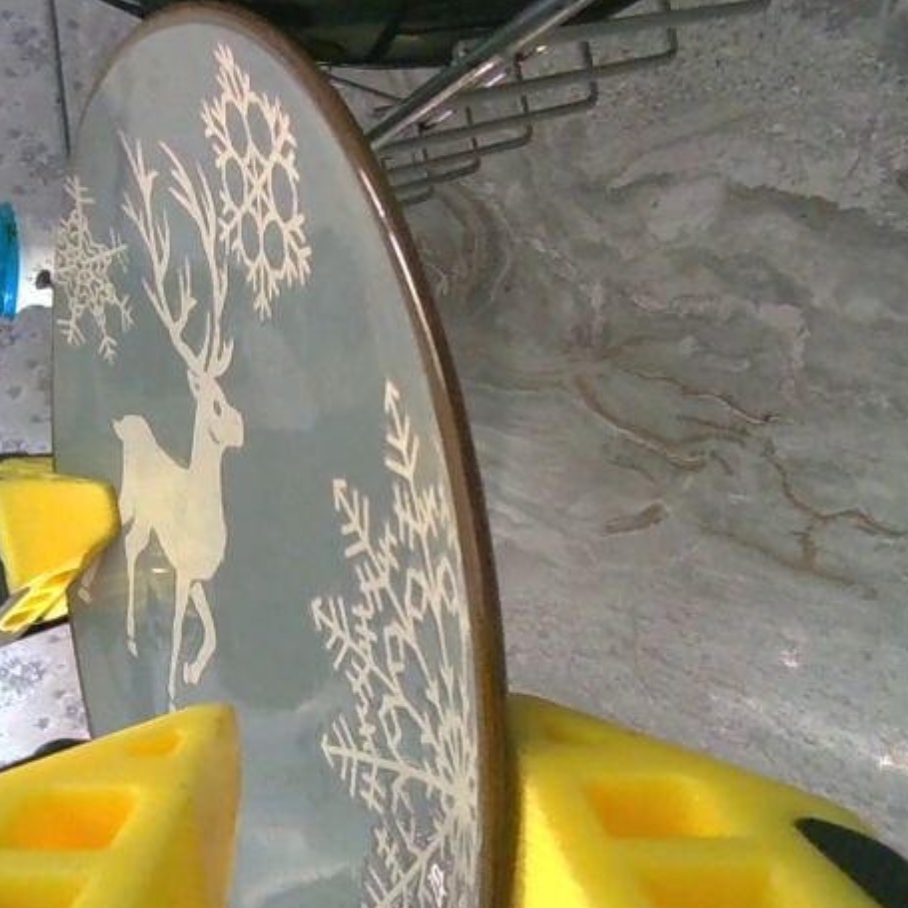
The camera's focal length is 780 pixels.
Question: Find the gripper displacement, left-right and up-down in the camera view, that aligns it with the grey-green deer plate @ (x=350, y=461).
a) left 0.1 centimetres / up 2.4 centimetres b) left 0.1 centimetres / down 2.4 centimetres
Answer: a)

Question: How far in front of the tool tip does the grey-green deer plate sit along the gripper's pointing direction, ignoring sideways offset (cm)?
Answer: 2.5 centimetres

